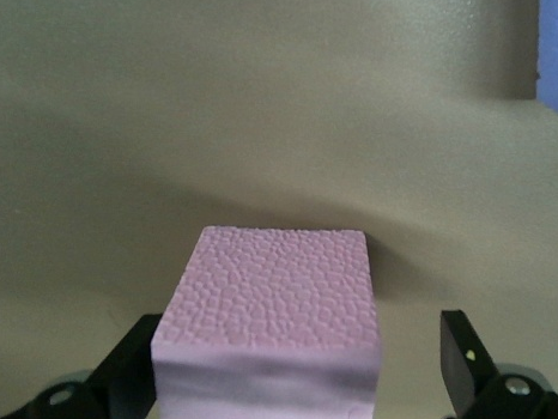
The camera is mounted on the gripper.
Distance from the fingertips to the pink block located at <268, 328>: 4 cm.
